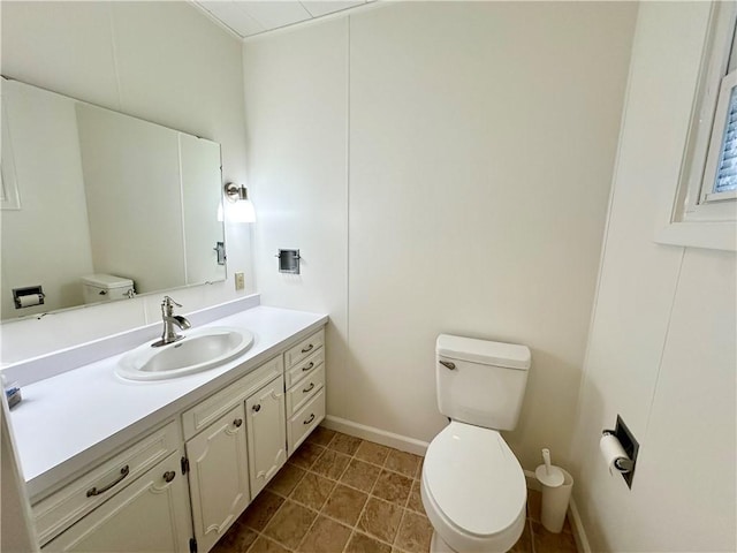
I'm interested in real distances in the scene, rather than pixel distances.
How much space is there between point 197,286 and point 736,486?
2051 mm

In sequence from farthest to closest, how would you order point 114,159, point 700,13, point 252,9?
point 252,9, point 114,159, point 700,13

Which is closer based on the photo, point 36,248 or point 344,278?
point 36,248

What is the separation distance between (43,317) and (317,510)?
142cm

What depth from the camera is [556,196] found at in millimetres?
1363

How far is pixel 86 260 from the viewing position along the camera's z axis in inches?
47.6

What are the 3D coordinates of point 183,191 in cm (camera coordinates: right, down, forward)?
(-97, -45, 159)

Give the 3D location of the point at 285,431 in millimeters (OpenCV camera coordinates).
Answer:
(-437, 811, 1580)

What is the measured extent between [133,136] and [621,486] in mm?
2365

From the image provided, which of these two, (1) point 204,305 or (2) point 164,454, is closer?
(2) point 164,454

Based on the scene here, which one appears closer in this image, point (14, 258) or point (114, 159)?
point (14, 258)

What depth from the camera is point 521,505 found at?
1041 mm

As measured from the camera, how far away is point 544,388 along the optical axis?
60.0 inches

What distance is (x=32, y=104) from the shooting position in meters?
1.04

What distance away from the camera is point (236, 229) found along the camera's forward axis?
1.91m

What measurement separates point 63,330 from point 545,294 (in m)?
2.05

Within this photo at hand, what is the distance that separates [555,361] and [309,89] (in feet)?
6.42

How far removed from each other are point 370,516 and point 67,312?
1585 millimetres

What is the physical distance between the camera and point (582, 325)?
1415 millimetres

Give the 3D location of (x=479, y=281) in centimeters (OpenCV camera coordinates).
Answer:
(57, 3, 155)

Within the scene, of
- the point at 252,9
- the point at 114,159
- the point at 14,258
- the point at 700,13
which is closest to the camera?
the point at 700,13

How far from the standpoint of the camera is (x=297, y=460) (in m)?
1.78

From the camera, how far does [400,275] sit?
1.69 metres
